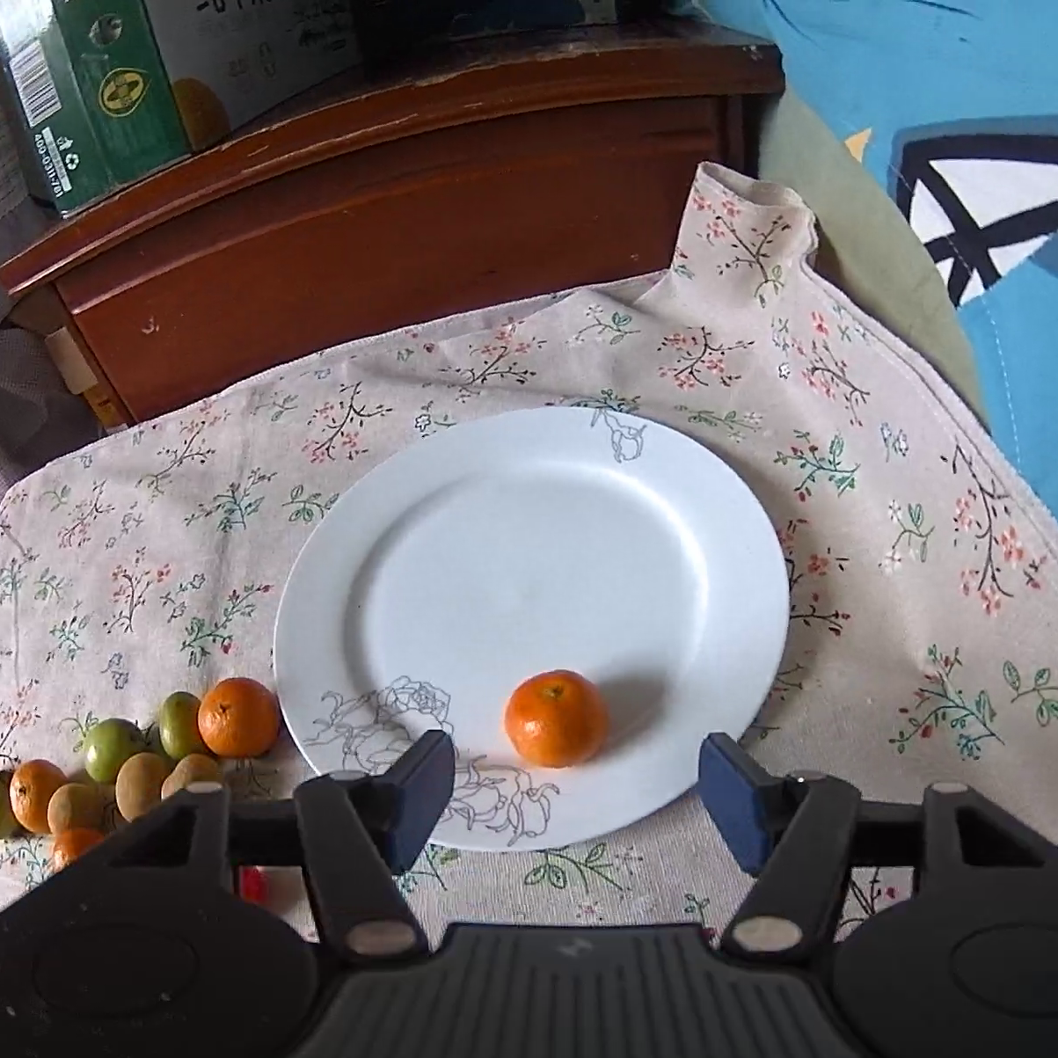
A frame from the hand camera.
Prompt: Planning a pinch grasp on the small orange mandarin located at (557, 718): how wide is it? A rough figure will do.
Response: Approximately 3 cm.

Prompt: Which of the white plate located at (530, 493) or the small orange mandarin located at (557, 718) is the shorter distance from the camera?
Response: The small orange mandarin.

Prompt: Using depth, how far is the floral cloth located at (891, 564) from the small orange mandarin located at (557, 718)? A rough figure will do.
Response: Around 15 cm.

Prompt: How far does the camera sit from the dark wooden cabinet located at (372, 221)? A rough figure will do.
Response: Estimated at 32 cm.

